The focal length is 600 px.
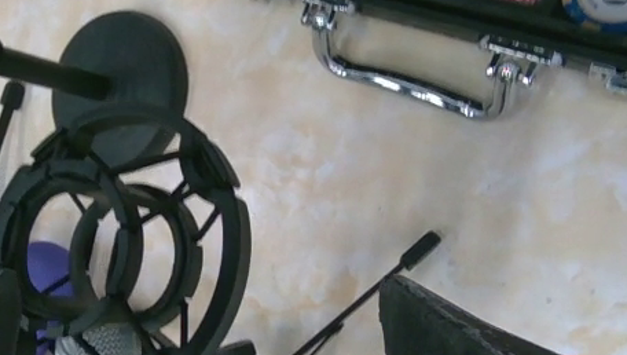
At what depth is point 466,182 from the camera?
0.309m

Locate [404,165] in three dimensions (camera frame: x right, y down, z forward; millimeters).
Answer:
(46, -6, 321)

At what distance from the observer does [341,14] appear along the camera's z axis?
33.7 centimetres

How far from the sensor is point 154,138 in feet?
1.213

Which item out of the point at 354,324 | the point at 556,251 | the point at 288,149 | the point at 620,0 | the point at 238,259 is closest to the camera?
the point at 238,259

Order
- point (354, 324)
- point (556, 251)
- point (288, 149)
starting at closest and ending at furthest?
point (556, 251)
point (354, 324)
point (288, 149)

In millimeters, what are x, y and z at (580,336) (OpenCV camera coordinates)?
(118, 72, 286)

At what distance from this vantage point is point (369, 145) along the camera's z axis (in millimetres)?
329

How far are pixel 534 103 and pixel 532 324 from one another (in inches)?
4.05

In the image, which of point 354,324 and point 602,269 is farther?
point 354,324

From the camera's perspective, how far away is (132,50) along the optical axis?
0.376 m

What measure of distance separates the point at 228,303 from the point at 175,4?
0.277 m

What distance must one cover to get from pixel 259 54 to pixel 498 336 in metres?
0.277

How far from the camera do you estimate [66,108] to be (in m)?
0.395

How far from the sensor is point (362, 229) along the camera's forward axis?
32.7 cm

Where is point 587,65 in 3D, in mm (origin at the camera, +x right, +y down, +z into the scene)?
(109, -45, 262)

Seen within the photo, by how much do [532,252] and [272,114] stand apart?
0.155 m

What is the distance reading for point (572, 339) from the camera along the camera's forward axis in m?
0.287

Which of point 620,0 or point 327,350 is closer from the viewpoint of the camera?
point 620,0

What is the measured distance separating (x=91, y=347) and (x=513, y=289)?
0.209m

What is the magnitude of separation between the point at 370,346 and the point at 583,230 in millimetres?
116

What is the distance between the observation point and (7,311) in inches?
5.03

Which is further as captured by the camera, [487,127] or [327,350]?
[327,350]
